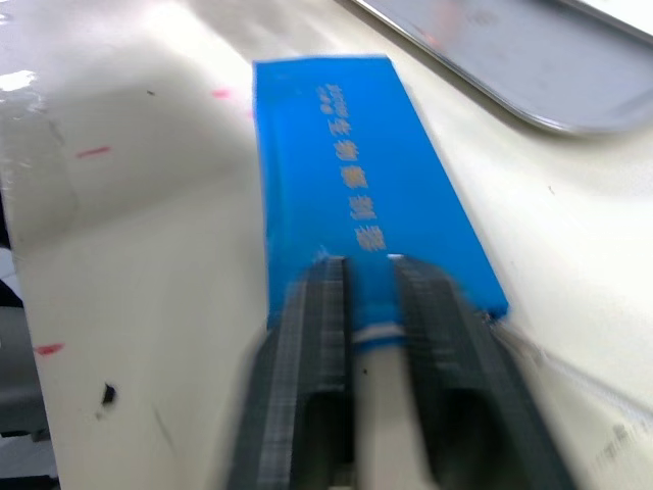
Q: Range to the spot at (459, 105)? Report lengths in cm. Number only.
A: 22.0
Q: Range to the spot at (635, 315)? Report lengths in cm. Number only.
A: 14.7
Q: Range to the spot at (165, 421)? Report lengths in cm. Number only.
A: 12.6
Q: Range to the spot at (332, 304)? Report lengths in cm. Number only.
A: 6.9
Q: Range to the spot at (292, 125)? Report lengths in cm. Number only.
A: 15.0
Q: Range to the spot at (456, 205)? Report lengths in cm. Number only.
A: 13.0
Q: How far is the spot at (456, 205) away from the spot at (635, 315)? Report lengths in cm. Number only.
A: 8.4
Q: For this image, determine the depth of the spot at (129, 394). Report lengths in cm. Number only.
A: 13.2
